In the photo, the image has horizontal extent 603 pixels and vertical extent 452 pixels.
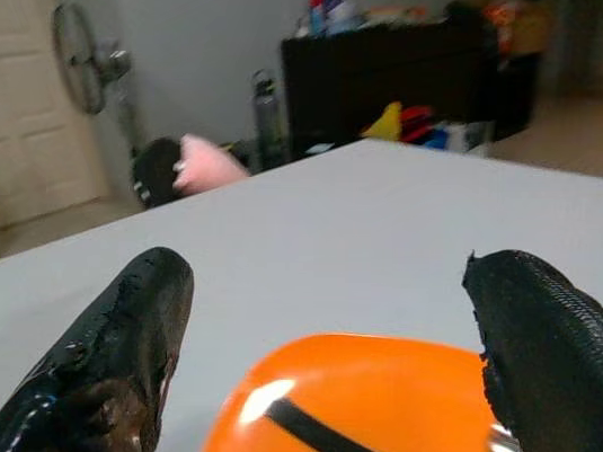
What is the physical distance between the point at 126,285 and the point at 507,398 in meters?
0.071

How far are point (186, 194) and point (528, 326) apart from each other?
0.894 meters

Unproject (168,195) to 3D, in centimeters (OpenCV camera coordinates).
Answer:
(-26.2, -6.0, 89.6)

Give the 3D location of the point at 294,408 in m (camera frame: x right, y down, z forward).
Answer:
(-0.004, 0.111, 0.278)

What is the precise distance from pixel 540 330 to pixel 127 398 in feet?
0.211

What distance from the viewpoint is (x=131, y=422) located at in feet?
0.216

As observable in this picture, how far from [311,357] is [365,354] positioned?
3.6cm

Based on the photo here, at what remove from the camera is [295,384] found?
11.49 inches

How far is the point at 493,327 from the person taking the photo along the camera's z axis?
88mm

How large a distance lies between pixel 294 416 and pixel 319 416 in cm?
1.5

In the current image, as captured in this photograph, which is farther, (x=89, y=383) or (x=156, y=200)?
(x=156, y=200)

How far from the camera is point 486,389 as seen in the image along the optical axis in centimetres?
9.2

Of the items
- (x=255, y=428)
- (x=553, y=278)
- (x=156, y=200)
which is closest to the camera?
(x=553, y=278)

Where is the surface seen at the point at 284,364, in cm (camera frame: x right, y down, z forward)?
(-1.1, 9.1, 29.9)

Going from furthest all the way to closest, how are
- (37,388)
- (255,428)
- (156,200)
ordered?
1. (156,200)
2. (255,428)
3. (37,388)

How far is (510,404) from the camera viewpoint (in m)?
0.083

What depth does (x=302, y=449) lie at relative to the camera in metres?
0.254

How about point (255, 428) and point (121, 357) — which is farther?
point (255, 428)

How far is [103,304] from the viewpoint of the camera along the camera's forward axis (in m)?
0.071

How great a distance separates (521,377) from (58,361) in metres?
0.073

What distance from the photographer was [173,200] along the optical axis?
897mm

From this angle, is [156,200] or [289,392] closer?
[289,392]

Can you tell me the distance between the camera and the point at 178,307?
0.301 ft
